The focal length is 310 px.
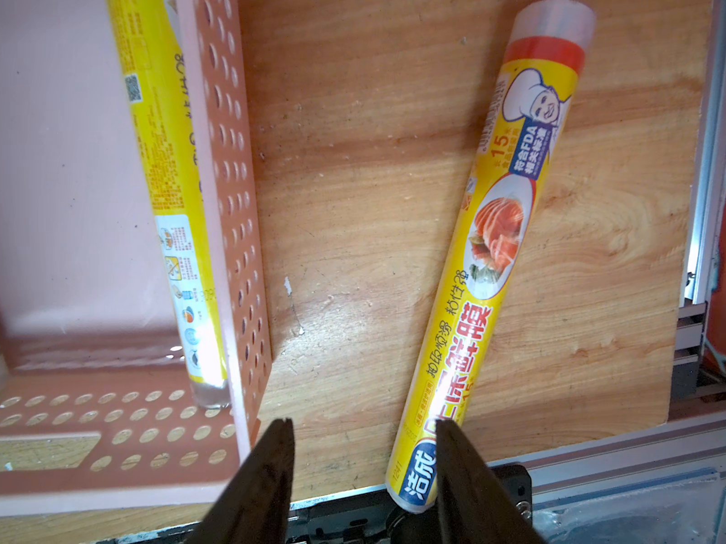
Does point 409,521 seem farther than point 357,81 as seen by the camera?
Yes

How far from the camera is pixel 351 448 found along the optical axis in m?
0.255

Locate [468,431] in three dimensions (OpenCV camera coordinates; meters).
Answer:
(0.089, 0.125, 0.256)

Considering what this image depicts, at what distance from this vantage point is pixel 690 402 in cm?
27.9

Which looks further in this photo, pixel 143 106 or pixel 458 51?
pixel 458 51

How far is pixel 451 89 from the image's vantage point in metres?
0.186

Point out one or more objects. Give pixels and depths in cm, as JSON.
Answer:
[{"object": "yellow roll", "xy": [487, 263], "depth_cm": 17.6}]

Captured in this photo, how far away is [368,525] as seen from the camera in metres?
0.287

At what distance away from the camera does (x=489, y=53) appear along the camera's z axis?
7.16 inches

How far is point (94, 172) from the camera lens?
0.623 feet

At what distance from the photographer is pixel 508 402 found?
250mm

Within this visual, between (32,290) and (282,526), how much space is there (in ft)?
0.775

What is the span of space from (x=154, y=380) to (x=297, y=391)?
0.319ft

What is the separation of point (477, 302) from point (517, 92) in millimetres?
109

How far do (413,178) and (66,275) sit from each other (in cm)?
23.5

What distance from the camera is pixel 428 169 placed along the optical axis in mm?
198

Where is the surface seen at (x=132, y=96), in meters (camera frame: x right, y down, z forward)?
(-0.102, -0.073, 0.138)

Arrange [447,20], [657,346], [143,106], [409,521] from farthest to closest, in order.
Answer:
[409,521] > [657,346] > [447,20] > [143,106]
